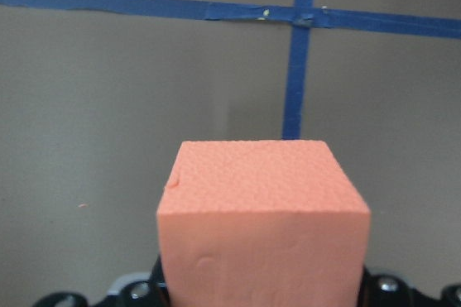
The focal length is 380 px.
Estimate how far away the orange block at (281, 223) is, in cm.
10.9
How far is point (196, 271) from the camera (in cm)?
11.1
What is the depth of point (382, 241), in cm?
21.4
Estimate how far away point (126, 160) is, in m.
0.210
